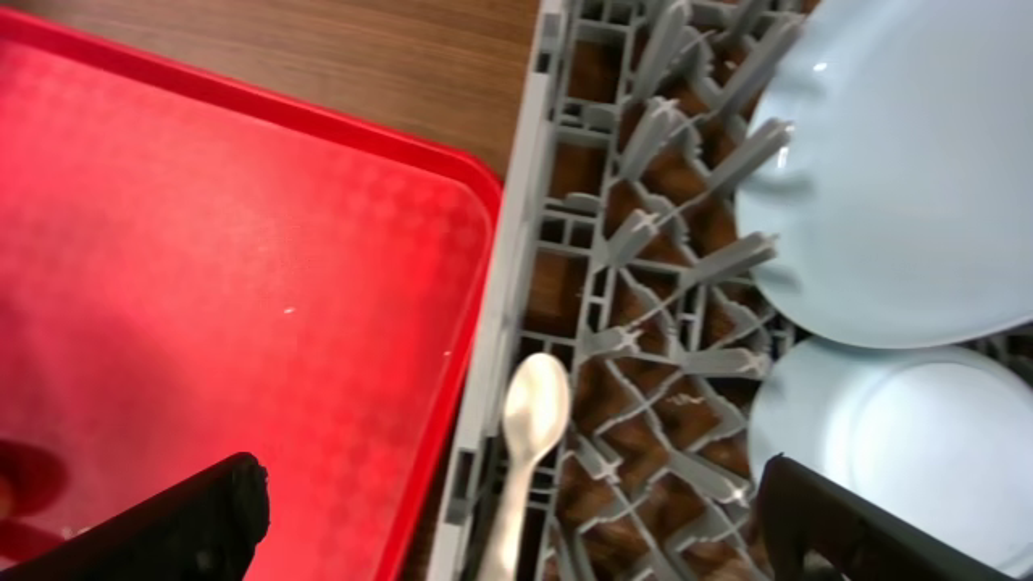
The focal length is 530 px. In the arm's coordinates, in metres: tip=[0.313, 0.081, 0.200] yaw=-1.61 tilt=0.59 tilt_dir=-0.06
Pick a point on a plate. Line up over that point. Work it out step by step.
Plate: pixel (891, 199)
Where the gripper would land: (506, 412)
Gap right in the image ~ 0.167 m
Gap up in the image ~ 0.096 m
Image right, in the arm's axes = (cos(yaw), sin(yaw)) = (cos(-1.61), sin(-1.61)) = (-0.039, -0.999)
Image up, in the arm's axes = (-sin(yaw), cos(yaw)) = (0.999, -0.039)
Move = gap right * image right + gap up * image up = 0.167 * (-0.039, -0.999) + 0.096 * (0.999, -0.039) = (0.089, -0.171) m
New position = tip + move = (0.313, 0.081) + (0.089, -0.171) = (0.402, -0.090) m
Distance to move = sqrt(0.089**2 + (-0.171)**2) = 0.193 m
Already lined up (within 0.02 m)? 0.193 >= 0.02, so no
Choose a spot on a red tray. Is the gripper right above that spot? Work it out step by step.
Red tray: pixel (246, 236)
Where the gripper would land: (506, 412)
Gap right in the image ~ -0.161 m
Gap up in the image ~ 0.101 m
Image right, in the arm's axes = (cos(yaw), sin(yaw)) = (cos(-1.61), sin(-1.61)) = (-0.039, -0.999)
Image up, in the arm's axes = (-sin(yaw), cos(yaw)) = (0.999, -0.039)
Move = gap right * image right + gap up * image up = -0.161 * (-0.039, -0.999) + 0.101 * (0.999, -0.039) = (0.107, 0.157) m
New position = tip + move = (0.313, 0.081) + (0.107, 0.157) = (0.420, 0.238) m
Distance to move = sqrt(0.107**2 + 0.157**2) = 0.190 m
Lined up (within 0.02 m)? 0.190 >= 0.02, so no
